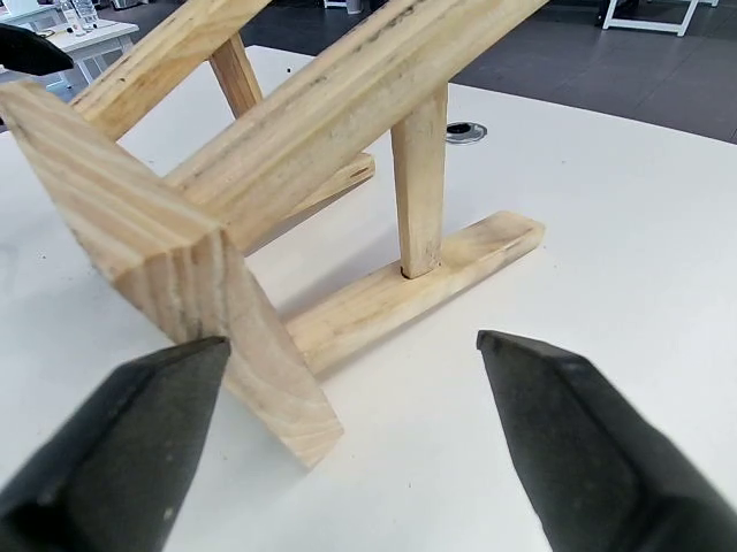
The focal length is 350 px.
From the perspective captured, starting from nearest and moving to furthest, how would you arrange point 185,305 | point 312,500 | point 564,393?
point 564,393, point 185,305, point 312,500

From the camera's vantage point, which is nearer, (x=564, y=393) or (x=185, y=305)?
(x=564, y=393)

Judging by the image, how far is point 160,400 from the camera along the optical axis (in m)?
0.068

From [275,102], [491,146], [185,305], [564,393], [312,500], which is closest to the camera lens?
[564,393]

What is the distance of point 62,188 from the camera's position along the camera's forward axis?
0.103 m

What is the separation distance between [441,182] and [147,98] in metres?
0.192

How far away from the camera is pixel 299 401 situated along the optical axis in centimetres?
14.4

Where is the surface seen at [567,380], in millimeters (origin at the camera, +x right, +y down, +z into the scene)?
(38, 14, 65)

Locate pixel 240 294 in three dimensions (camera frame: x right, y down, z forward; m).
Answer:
(-0.035, -0.002, 0.099)

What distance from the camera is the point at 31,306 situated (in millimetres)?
287

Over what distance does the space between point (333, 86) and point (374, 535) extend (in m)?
0.184

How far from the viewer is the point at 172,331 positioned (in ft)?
0.302

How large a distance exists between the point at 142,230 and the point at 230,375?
5.0cm

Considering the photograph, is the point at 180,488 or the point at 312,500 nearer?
the point at 180,488

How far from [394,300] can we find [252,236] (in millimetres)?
112

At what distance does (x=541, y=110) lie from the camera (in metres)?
0.397

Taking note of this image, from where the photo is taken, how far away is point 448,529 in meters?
0.156

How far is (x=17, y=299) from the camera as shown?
295 millimetres

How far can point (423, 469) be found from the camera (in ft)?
0.567

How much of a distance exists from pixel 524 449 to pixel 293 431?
98mm

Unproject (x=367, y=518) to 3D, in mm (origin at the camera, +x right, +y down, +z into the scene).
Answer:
(2, 101, 164)

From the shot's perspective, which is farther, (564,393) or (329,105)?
(329,105)
